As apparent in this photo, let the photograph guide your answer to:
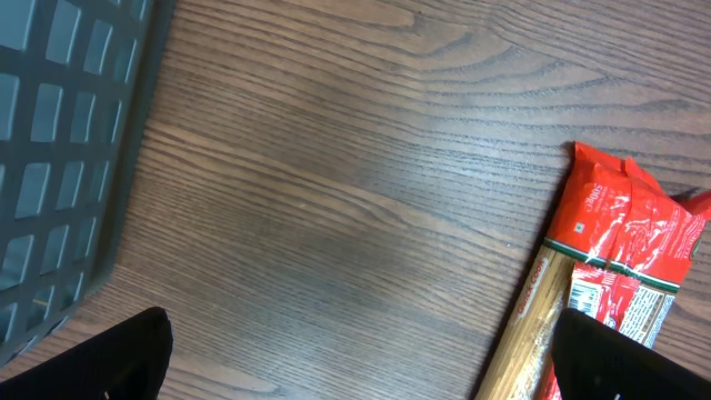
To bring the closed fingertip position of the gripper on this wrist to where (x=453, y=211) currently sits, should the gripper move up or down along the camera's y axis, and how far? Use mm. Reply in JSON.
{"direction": "up", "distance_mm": 26}

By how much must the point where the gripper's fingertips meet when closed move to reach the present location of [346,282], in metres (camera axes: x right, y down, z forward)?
(-0.007, 0.025, 0.162)

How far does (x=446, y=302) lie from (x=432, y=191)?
0.079m

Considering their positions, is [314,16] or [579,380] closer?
[579,380]

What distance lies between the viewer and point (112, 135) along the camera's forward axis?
0.682 ft

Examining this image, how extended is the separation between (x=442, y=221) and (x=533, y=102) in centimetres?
9.9

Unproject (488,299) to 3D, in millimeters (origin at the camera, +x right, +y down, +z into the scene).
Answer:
(92, 69, 253)

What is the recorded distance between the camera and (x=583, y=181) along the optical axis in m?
0.222

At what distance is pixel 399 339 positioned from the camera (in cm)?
25.9

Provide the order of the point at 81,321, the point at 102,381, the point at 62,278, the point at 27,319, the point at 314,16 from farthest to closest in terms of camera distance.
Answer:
the point at 81,321, the point at 314,16, the point at 62,278, the point at 27,319, the point at 102,381

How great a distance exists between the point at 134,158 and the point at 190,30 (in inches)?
3.83

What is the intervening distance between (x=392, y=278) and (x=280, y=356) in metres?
0.102

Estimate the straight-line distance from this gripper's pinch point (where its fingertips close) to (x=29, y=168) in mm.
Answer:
162

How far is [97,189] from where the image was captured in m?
0.209

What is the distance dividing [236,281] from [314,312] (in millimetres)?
62

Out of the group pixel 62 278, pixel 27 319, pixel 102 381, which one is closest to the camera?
pixel 102 381

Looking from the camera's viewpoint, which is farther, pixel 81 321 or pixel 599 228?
pixel 81 321

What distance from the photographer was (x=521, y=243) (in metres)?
0.248

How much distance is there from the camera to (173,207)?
259 mm

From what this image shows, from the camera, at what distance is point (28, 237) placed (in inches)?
6.54

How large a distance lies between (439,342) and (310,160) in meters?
0.159

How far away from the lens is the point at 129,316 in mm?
269

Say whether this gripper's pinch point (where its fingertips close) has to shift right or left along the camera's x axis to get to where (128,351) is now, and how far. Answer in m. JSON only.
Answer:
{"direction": "left", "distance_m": 0.048}

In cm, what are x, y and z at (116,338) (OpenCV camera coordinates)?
(-5.0, 2.8, 7.4)

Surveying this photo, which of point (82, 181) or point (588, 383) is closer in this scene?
point (588, 383)

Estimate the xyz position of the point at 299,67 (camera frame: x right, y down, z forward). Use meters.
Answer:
(-0.040, -0.091, 0.245)

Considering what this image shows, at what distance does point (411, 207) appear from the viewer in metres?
0.250
